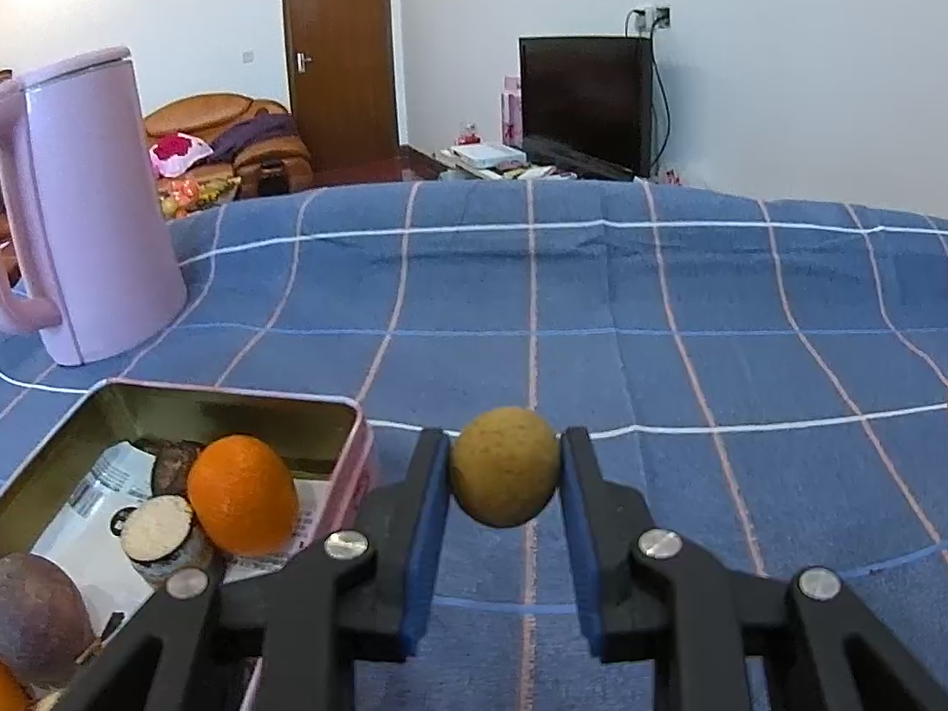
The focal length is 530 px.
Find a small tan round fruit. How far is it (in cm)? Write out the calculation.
Position in the image: (506, 459)
Opposite edges: (505, 407), (505, 527)
Span in pixels = 527 - 407 = 120 px
Actual span ≈ 2.6 cm
Depth = focal length × actual span / span in pixels = 530 × 2.6 / 120 = 11.5 cm
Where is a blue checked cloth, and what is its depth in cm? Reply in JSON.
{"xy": [752, 361], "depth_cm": 28.6}
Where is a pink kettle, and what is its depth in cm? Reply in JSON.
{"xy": [92, 239], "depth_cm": 27.8}
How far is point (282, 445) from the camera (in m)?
0.210
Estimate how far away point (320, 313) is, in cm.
34.5
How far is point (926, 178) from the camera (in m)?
0.843
